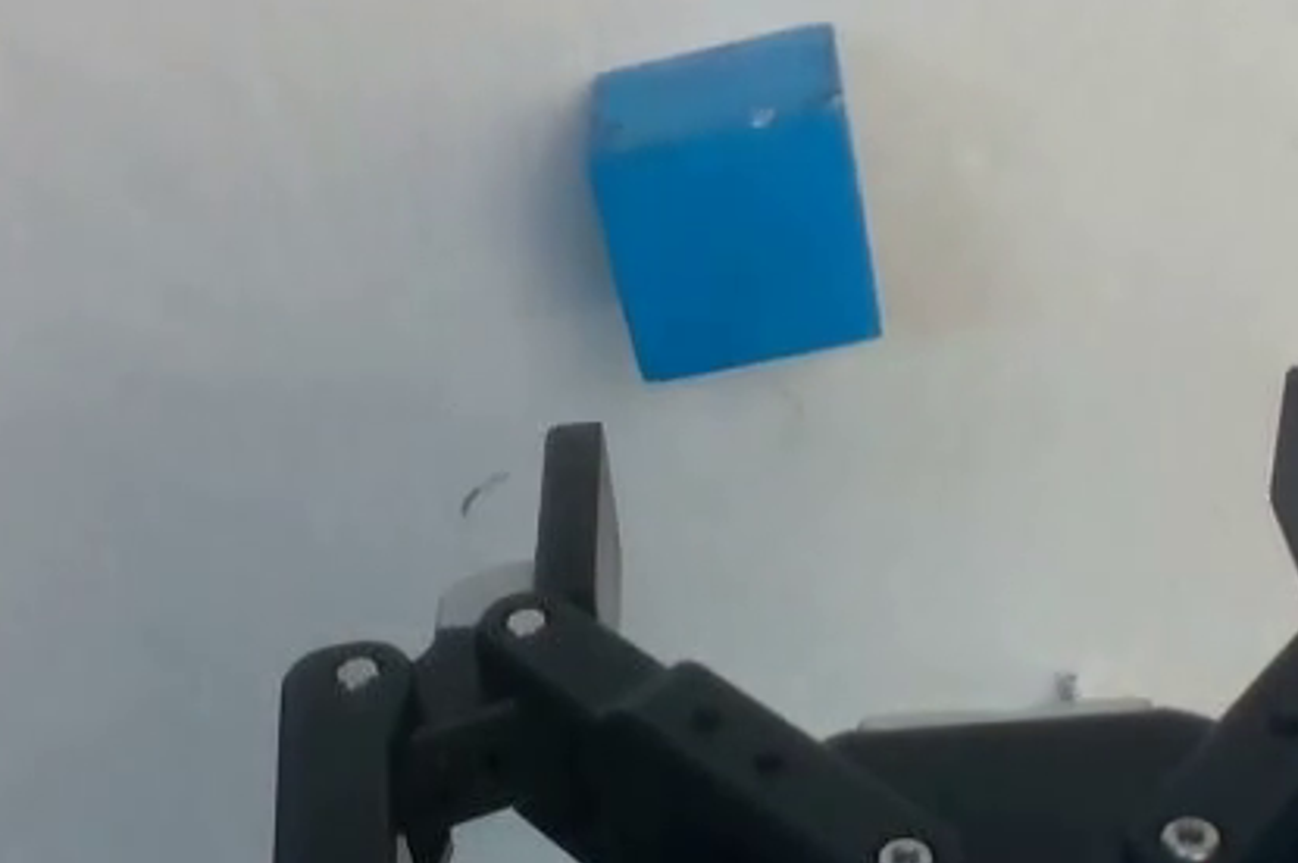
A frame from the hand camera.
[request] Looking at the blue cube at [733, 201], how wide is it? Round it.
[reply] About 5 centimetres.
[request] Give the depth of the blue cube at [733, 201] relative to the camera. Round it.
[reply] About 36 centimetres.
